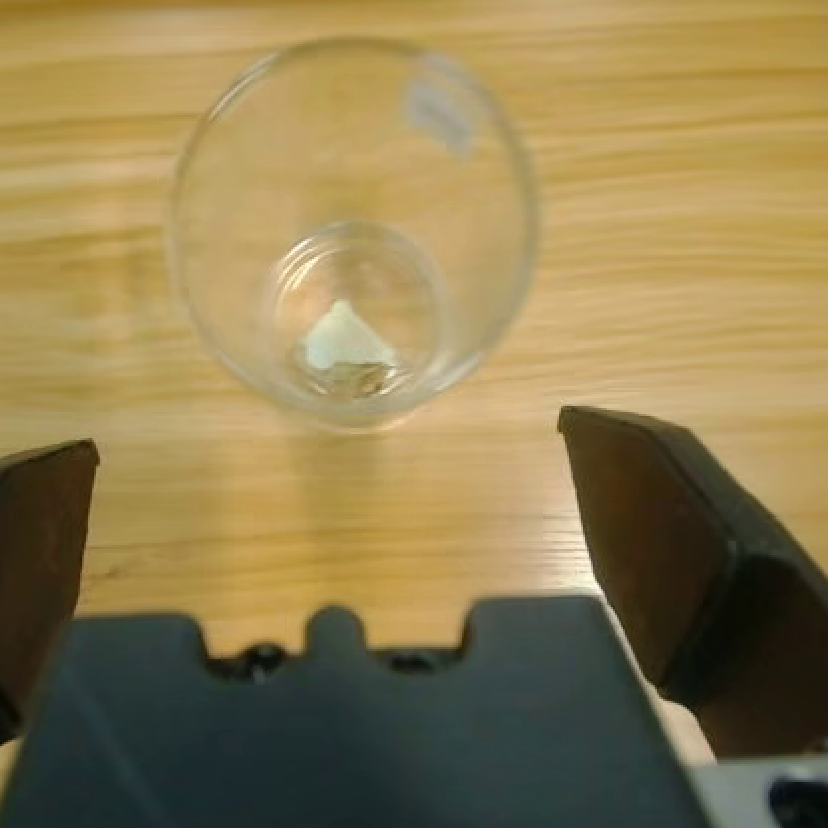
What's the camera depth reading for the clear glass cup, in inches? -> Around 7.7 in.
